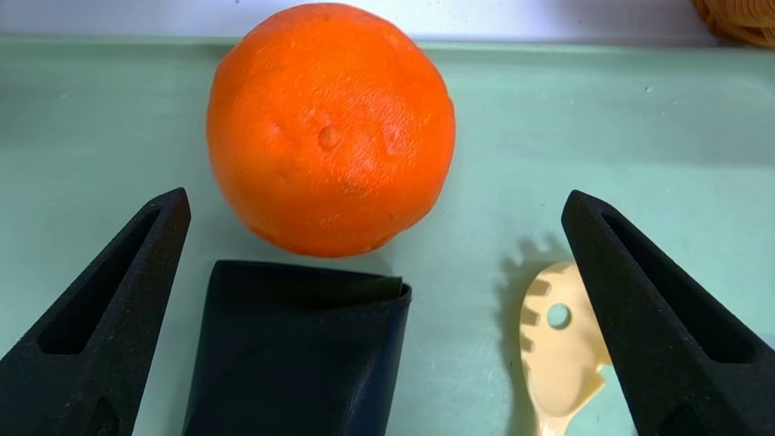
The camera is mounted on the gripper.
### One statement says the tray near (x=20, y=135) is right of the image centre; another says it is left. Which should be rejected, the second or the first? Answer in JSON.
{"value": "the first"}

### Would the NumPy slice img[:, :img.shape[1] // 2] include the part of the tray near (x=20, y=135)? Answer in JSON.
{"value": "yes"}

